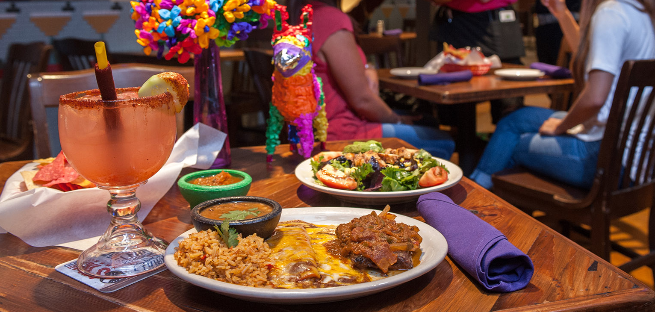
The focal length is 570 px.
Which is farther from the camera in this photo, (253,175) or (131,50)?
(131,50)

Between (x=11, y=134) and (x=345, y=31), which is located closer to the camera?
(x=345, y=31)

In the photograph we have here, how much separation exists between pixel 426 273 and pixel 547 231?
0.91ft

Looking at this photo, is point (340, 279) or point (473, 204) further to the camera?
point (473, 204)

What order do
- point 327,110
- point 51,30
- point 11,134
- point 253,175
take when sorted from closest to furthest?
point 253,175 < point 327,110 < point 11,134 < point 51,30

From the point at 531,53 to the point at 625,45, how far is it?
18.0ft

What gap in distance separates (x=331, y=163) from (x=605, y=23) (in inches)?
58.4

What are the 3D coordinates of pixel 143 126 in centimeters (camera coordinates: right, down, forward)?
(-24, -4, 77)

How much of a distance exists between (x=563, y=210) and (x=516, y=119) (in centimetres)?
64

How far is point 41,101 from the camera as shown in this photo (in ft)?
5.38

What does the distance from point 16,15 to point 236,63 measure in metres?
1.53

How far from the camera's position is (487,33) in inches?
139

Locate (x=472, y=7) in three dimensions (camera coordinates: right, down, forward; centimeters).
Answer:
(88, -91, 344)

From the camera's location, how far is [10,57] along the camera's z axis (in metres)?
3.44

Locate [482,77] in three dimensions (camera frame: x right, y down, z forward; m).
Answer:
(0.77, -0.39, 2.81)

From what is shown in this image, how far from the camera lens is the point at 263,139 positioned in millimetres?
4109

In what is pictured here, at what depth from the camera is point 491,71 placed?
3.02 m

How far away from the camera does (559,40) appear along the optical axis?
4.37m

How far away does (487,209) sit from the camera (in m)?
1.01

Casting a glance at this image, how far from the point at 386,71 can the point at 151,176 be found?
2.47m

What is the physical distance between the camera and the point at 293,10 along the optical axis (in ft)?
7.87

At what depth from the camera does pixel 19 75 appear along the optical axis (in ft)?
10.5

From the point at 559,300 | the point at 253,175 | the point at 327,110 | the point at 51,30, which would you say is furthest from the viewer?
the point at 51,30
